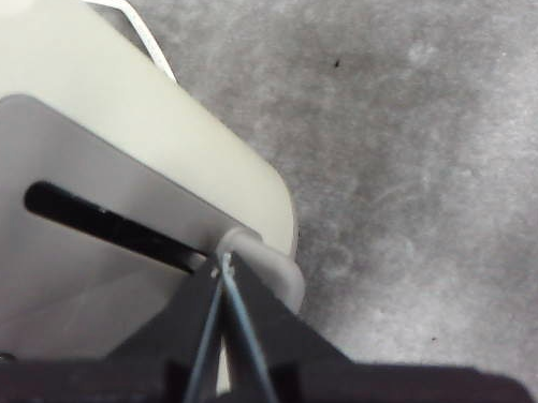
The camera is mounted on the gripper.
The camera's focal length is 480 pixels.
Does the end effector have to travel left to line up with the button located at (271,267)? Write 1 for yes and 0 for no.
0
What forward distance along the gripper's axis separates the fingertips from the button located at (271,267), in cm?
2.1 cm
